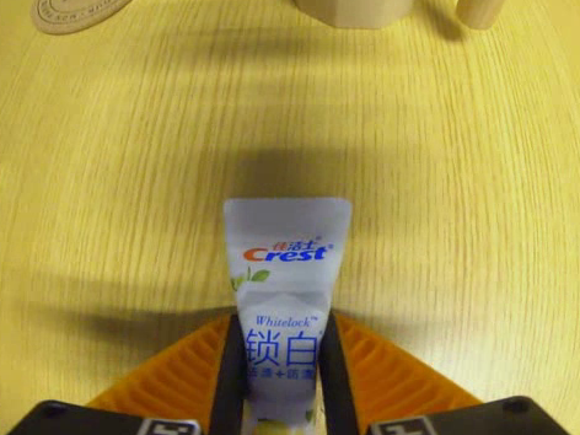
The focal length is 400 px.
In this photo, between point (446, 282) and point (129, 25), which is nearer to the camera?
point (446, 282)

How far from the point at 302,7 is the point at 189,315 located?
0.175 metres

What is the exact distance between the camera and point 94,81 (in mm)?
179

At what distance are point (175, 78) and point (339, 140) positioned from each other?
0.088 m

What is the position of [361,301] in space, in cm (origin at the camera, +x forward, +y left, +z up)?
(15.0, -2.8, -3.8)

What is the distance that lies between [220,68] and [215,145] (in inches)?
1.84

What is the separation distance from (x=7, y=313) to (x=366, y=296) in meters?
0.168

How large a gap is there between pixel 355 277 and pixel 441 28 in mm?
149

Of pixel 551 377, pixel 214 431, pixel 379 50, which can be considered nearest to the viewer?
pixel 214 431

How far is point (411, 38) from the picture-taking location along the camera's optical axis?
17.4cm

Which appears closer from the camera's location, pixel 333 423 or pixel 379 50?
pixel 333 423

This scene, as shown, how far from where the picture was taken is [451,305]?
0.147 metres

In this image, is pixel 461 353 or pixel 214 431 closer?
pixel 214 431

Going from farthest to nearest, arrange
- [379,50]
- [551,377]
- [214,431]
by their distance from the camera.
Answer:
[379,50] > [551,377] > [214,431]

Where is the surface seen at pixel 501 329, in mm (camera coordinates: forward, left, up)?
(143, -87, -57)

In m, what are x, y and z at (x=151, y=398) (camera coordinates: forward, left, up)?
(0.094, 0.036, -0.059)

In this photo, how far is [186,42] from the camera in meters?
0.181

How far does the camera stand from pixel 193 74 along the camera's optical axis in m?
0.176

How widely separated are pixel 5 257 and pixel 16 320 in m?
0.036

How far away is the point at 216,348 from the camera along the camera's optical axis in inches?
4.90

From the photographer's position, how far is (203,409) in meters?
0.092

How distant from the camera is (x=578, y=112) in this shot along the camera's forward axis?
160mm

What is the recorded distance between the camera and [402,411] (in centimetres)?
8.9
